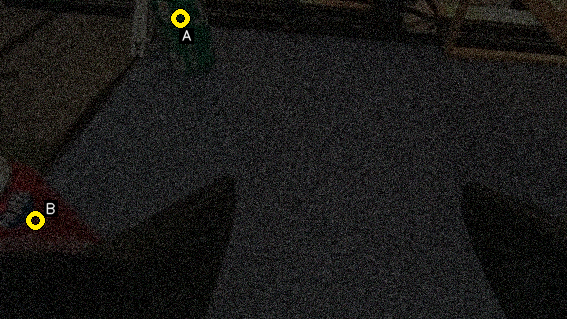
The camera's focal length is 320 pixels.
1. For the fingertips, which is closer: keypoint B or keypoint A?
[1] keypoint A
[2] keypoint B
2
